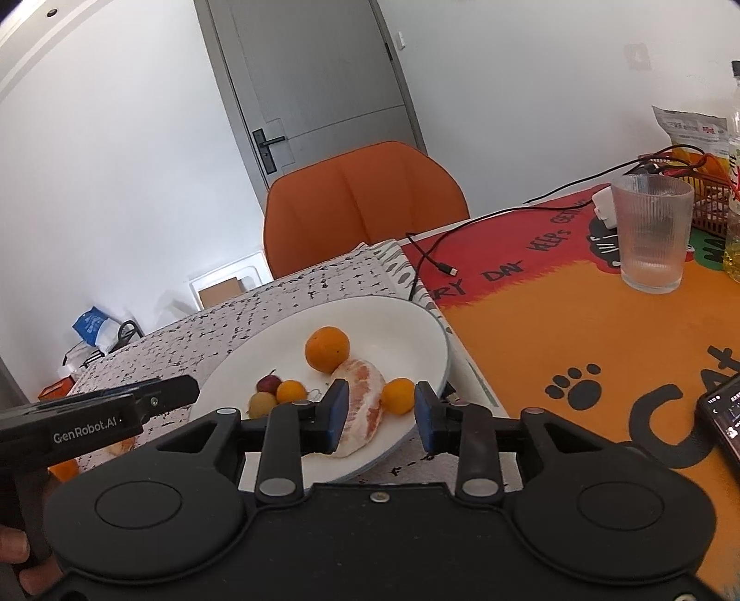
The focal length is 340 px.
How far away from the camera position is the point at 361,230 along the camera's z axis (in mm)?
810

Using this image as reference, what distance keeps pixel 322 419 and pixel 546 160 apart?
0.929m

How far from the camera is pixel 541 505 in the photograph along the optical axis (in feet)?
0.157

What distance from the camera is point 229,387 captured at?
0.272 meters

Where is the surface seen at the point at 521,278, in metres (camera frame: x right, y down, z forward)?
(0.151, -0.030, 0.351)

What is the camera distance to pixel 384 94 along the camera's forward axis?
1.490 meters

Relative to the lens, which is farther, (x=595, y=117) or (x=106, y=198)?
(x=106, y=198)

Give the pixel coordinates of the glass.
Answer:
[653,233]

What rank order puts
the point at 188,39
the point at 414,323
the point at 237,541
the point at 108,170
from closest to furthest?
1. the point at 237,541
2. the point at 414,323
3. the point at 188,39
4. the point at 108,170

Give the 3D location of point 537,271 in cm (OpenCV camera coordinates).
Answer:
(17.3, -3.8, 35.4)

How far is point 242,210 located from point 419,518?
1775 mm

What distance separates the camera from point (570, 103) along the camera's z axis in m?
0.594

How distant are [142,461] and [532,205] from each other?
60.2cm

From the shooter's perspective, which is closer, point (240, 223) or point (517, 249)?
point (517, 249)

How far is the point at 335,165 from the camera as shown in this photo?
0.801 m

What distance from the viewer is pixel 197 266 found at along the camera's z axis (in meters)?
1.654

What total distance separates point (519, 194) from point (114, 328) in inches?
82.75

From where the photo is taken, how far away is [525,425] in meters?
0.081
